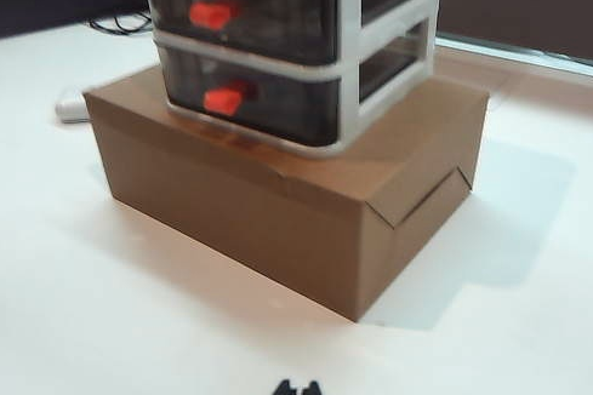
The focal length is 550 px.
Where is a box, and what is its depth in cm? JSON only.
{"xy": [330, 227], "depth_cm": 30.6}
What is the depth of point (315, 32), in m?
0.28
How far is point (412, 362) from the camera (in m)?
0.31
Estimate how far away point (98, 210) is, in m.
0.43
